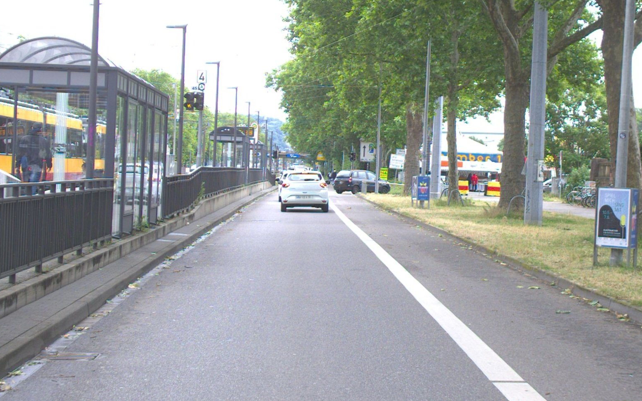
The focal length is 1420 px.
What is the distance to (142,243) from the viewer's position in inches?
875

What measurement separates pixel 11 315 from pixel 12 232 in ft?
2.92

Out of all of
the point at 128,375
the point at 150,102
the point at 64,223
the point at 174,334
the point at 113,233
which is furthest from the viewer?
the point at 150,102

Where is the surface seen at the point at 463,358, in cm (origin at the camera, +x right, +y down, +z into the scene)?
(119, 131, 1188)

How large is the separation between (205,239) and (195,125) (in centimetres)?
628

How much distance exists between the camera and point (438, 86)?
64356mm

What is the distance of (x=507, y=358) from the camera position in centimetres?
1178

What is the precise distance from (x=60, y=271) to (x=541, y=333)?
545cm

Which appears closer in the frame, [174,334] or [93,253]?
[174,334]

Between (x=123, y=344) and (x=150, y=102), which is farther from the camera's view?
(x=150, y=102)

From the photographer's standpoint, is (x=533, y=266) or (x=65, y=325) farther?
(x=533, y=266)

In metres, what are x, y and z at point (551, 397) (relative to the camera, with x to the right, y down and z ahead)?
(1.58, 1.34, 9.74)

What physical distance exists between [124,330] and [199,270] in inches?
290

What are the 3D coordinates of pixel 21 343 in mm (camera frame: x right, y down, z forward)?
(-2386, 1132, 11318)

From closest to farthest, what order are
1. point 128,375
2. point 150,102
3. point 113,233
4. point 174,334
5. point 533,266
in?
point 128,375 < point 174,334 < point 113,233 < point 533,266 < point 150,102

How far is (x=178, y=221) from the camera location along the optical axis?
29.3 metres

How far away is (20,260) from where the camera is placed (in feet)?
44.0

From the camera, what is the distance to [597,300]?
1674 cm

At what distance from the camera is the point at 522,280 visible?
20.4 m

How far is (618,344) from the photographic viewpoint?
12.9m

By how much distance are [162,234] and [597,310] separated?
10936 millimetres

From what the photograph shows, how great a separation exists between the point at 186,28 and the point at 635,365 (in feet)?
80.7

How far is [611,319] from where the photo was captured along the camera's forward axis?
15058 mm
